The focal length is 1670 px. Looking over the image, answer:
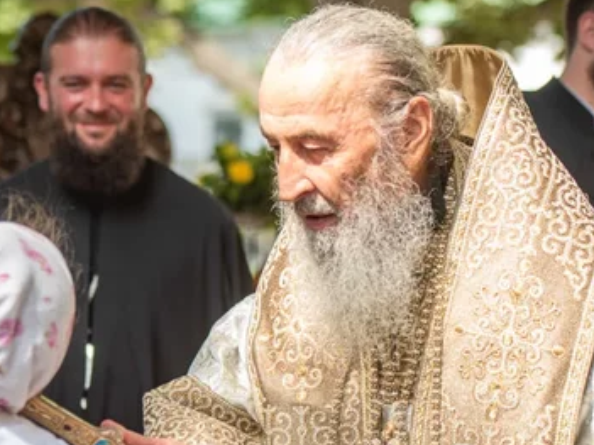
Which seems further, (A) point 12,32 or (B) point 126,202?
(A) point 12,32

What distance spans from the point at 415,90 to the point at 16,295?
1146 mm

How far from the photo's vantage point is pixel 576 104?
18.5ft

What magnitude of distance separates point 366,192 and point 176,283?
2.41m

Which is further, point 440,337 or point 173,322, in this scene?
point 173,322

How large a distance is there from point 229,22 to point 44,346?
18.9 m

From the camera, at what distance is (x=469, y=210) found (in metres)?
3.62

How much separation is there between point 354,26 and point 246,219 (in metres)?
3.74

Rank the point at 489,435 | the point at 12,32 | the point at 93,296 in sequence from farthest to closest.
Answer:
the point at 12,32 → the point at 93,296 → the point at 489,435

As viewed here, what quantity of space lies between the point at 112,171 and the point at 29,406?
296 cm

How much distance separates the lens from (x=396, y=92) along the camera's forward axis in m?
3.64

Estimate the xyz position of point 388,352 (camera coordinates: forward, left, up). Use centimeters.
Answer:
(373, -20, -29)

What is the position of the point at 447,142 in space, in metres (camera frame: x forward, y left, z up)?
(3.79, -0.34, 0.18)

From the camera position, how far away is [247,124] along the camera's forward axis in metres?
37.9

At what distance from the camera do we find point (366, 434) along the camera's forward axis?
12.0 ft

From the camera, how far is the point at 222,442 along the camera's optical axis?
367cm

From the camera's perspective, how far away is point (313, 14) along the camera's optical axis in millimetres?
3752

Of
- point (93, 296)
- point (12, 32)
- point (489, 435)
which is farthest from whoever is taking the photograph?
point (12, 32)

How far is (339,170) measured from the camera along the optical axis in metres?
3.58

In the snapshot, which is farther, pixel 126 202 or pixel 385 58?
pixel 126 202

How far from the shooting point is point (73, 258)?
230 inches

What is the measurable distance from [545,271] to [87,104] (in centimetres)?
283

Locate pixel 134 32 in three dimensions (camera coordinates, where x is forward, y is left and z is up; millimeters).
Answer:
(6173, 601, 702)
